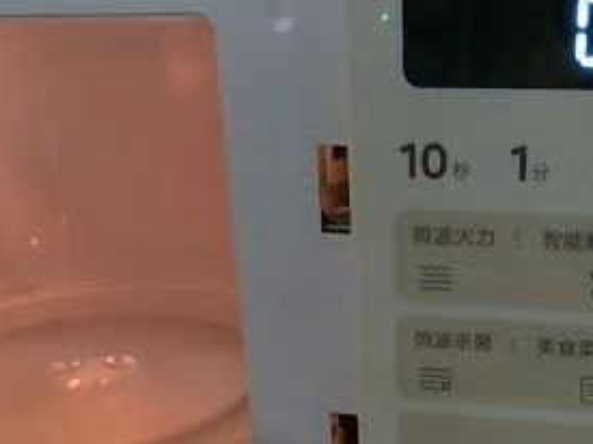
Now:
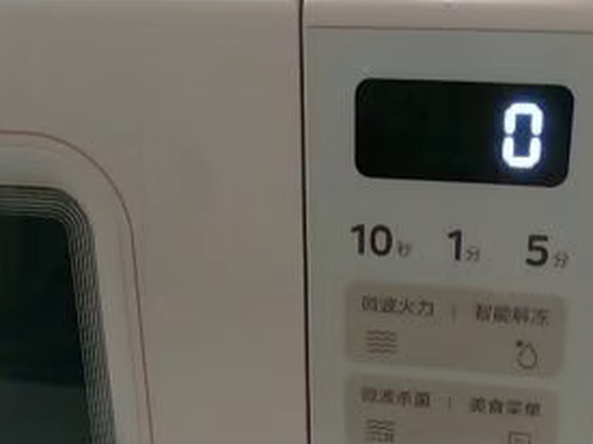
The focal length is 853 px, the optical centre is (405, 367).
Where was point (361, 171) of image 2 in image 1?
[410, 81]
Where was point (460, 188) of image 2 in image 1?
[524, 96]
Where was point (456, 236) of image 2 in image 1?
[520, 152]
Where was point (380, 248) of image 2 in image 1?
[433, 171]
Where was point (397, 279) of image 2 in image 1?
[453, 205]
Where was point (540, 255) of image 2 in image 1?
out of view
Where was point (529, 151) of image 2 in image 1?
out of view
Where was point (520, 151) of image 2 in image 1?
out of view
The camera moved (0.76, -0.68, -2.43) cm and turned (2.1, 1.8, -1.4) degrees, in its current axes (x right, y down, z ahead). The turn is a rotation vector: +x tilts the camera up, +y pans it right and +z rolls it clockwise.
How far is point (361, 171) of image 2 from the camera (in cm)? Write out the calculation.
Match in image 1: (410, 81)
Lens distortion: small
Corrected for the turn = (410, 81) rotated by (-2.1, -1.8, 1.4) degrees = (390, 115)
Parallax in y = 115 - 171 = -56 px
Pixels from centre = 115 - 367 = -252 px
Depth = (focal length * move down - pixels from centre * move ahead) / parallax = (853 * (-0.68) - (-252) * (-2.43)) / (-56) = (-580.04 - 612.36) / (-56) = -1192.4 / (-56) = 21.3 cm
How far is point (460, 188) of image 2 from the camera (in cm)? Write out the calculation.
Match in image 1: (524, 96)
Lens distortion: small
Corrected for the turn = (524, 96) rotated by (-2.1, -1.8, 1.4) degrees = (502, 134)
Parallax in y = 134 - 188 = -54 px
Pixels from centre = 134 - 367 = -233 px
Depth = (focal length * move down - pixels from centre * move ahead) / parallax = (853 * (-0.68) - (-233) * (-2.43)) / (-54) = (-580.04 - 566.19) / (-54) = -1146.23 / (-54) = 21.2 cm
